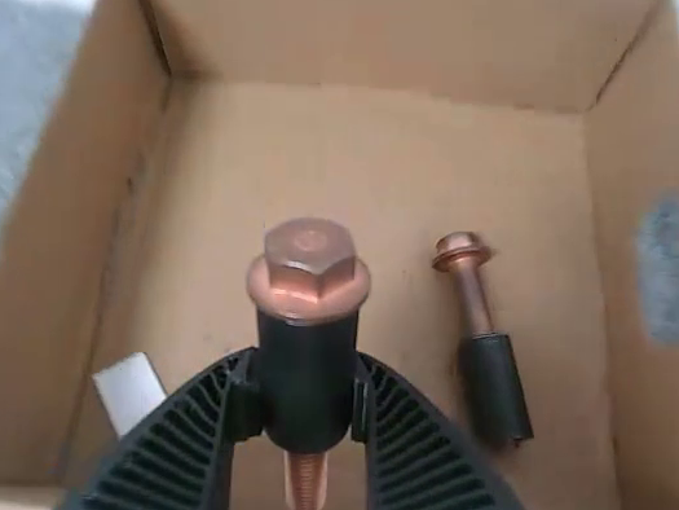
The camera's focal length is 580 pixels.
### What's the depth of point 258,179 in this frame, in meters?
Close to 0.238 meters.

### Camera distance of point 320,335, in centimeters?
10.4 centimeters, roughly.

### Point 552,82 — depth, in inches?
Approximately 9.4 inches.

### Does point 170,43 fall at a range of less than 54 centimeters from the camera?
yes

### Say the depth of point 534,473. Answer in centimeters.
It's about 19.5 centimeters away.

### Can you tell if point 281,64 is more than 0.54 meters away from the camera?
no

